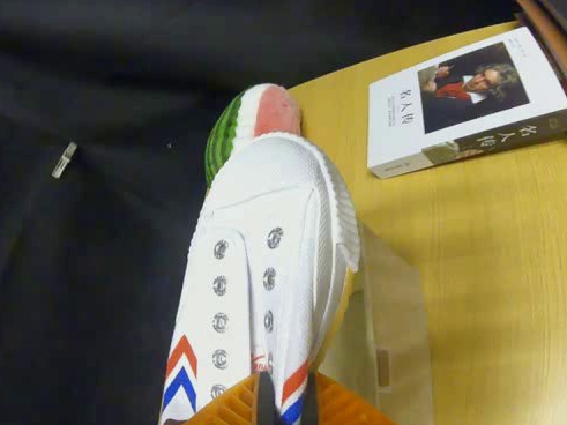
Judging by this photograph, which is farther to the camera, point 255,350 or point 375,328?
point 375,328

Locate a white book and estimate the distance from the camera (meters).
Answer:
(465, 99), 0.413 meters

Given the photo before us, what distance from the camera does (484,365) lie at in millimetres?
319

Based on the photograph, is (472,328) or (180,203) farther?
(180,203)

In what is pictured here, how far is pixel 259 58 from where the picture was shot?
768 millimetres

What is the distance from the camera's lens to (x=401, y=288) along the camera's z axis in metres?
0.341

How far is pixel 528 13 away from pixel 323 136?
0.420m

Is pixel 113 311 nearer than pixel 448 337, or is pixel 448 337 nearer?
pixel 448 337

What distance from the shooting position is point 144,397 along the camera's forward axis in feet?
2.998

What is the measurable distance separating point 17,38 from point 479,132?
98.6 cm

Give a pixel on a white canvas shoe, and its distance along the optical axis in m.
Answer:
[262, 258], 0.150 m

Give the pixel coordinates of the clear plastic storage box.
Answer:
(389, 336)

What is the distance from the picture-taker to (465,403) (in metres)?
0.309

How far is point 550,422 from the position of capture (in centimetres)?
23.9

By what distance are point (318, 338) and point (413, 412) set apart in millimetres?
232

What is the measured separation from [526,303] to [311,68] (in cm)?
68.7

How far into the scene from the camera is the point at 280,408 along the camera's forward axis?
113 millimetres

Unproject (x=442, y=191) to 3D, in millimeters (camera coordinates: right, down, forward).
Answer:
(201, -32, 449)

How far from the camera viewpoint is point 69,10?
62.3 centimetres

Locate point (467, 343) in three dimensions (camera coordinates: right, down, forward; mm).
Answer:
(193, 157, 344)
